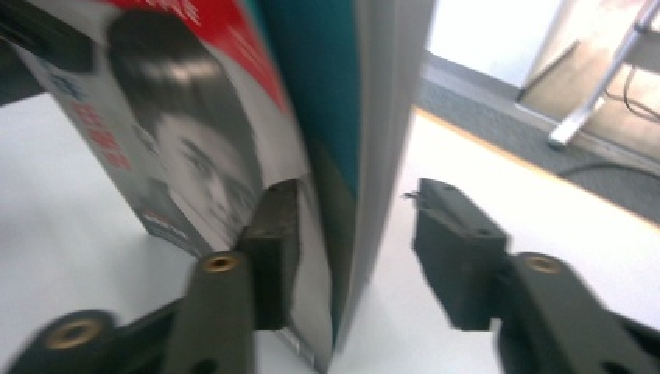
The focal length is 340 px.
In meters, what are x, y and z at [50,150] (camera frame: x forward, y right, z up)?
(0.395, -0.328, 0.043)

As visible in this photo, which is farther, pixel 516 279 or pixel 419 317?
pixel 419 317

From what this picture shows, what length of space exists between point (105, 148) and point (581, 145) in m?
1.76

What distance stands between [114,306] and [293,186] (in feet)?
0.77

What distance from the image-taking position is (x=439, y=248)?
0.08 meters

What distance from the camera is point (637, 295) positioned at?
0.28m

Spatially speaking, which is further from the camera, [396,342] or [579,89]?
[579,89]

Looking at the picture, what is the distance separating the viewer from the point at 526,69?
5.183 ft

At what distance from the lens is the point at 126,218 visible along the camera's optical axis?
326mm

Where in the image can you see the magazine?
[232,117]

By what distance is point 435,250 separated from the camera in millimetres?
86

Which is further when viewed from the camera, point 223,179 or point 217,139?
point 223,179

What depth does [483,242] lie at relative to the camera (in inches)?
2.78

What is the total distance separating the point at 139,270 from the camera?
0.938 ft

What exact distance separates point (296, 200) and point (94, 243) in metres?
0.30

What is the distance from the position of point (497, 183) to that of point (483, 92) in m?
1.55

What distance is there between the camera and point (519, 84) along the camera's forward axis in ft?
5.37

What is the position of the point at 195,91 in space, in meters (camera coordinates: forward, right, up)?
(0.143, -0.057, 0.041)
